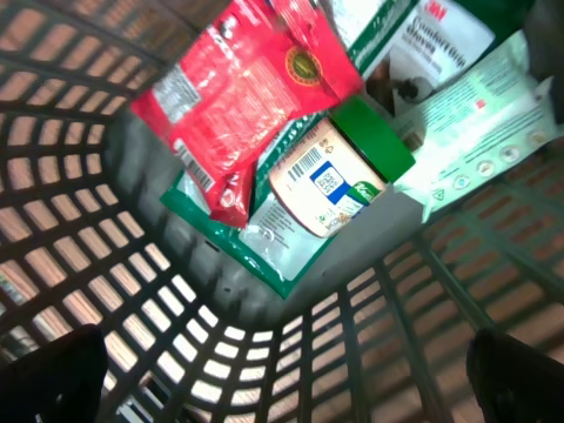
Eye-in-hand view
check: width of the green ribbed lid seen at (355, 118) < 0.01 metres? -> Nope
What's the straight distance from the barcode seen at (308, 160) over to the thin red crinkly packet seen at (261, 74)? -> Approximately 0.070 metres.
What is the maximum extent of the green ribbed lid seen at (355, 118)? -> About 0.058 metres.
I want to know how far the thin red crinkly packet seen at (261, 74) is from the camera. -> It's about 0.262 metres away.
